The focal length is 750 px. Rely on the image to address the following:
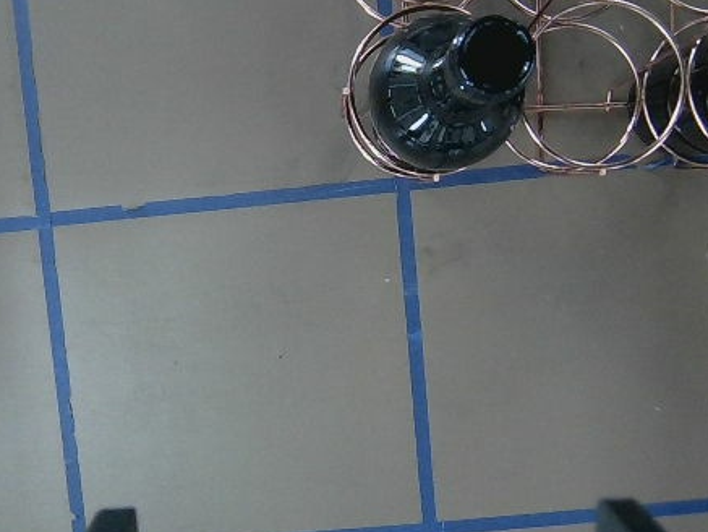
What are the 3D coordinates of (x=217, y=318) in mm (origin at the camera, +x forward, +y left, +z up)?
(507, 93, -36)

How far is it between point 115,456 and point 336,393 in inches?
6.28

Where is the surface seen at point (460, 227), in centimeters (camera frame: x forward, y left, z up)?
(50.4, -7.1, 2.6)

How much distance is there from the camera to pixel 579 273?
50.9 cm

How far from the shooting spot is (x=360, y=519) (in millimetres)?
526

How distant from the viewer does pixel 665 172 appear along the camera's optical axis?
0.502 m

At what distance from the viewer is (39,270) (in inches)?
19.71

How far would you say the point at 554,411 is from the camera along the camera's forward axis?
520 mm

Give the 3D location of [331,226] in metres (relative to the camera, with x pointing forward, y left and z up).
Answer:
(0.502, 0.015, 0.027)

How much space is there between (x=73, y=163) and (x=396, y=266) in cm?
22.8

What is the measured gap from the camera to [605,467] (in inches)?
20.68

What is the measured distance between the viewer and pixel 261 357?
0.511m

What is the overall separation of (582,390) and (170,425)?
28.2cm

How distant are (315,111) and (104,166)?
14.6 cm

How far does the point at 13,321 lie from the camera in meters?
0.504

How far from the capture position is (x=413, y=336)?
51.2 centimetres

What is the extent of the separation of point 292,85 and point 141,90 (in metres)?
0.101

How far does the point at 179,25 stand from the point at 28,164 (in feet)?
0.454

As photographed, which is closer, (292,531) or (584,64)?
(584,64)
